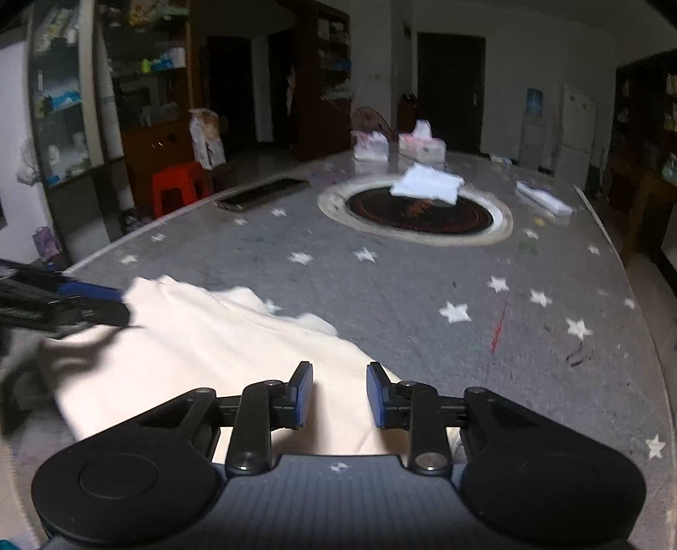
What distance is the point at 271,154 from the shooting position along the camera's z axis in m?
4.275

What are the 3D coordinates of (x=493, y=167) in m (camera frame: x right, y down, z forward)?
(0.441, -0.357, 0.765)

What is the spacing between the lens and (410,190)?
539 millimetres

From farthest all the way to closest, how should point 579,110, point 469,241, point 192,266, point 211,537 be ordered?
point 579,110 > point 469,241 > point 192,266 > point 211,537

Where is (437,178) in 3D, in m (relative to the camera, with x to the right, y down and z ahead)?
(0.201, -0.231, 0.581)

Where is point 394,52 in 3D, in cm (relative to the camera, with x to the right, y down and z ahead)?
(75.4, -322.7, 326.3)

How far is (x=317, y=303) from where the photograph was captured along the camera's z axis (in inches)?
10.52

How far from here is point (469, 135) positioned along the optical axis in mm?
3992

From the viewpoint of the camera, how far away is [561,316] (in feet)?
0.794

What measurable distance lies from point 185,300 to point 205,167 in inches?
84.97

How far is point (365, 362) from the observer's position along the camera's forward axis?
179 mm

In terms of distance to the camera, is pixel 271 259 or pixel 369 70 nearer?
pixel 271 259

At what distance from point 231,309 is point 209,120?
2.236 meters

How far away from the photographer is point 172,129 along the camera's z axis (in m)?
1.795

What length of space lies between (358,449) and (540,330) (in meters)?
0.193

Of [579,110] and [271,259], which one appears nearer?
[271,259]

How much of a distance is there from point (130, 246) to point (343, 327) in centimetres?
35.0

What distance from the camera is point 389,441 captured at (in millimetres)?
137

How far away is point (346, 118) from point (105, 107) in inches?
125.83

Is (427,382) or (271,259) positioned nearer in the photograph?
(427,382)

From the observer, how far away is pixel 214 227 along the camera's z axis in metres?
0.415

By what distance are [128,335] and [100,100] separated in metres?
1.762

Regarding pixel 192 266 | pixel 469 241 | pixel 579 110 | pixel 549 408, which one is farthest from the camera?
pixel 579 110
